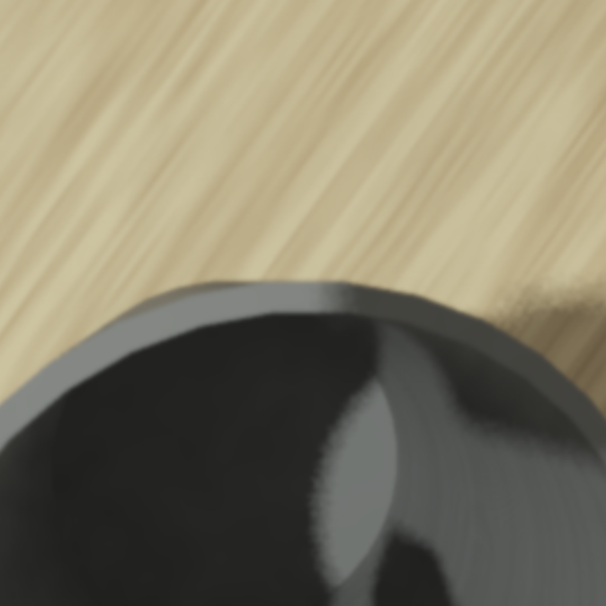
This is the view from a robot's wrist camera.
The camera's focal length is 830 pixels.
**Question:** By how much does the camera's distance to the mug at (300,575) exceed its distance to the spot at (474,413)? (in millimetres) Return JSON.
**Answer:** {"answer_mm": 67}

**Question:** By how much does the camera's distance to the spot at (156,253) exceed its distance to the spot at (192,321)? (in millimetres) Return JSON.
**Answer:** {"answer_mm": 112}

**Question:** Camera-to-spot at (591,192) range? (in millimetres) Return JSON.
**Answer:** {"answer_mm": 209}

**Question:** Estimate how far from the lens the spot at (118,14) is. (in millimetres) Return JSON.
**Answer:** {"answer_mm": 191}

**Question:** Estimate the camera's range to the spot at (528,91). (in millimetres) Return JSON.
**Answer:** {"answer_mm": 206}

